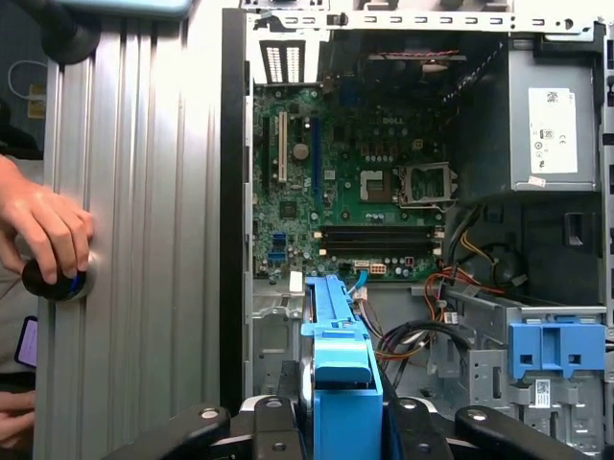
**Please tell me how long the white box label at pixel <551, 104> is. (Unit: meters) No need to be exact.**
0.08

